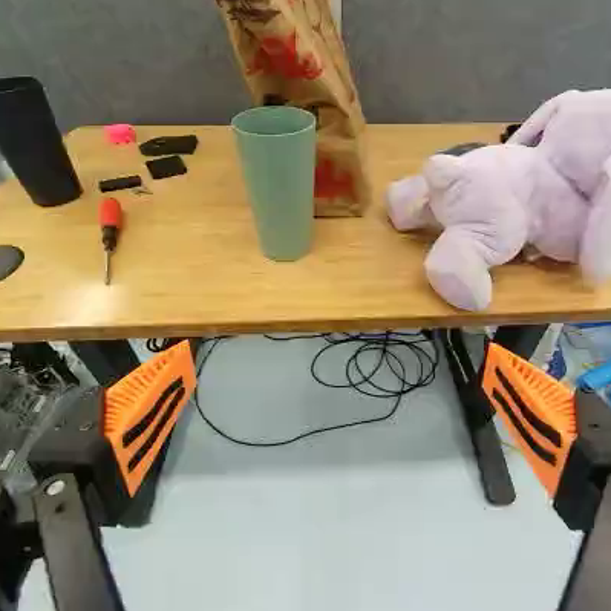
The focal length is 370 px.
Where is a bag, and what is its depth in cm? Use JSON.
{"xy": [308, 74], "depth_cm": 40.3}
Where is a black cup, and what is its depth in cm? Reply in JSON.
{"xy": [28, 141], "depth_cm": 50.1}
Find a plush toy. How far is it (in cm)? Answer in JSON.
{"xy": [532, 205], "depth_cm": 40.8}
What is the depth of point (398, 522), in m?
0.839
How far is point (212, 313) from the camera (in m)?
0.392
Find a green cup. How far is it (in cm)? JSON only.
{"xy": [276, 189], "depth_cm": 39.4}
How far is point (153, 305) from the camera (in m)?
0.401
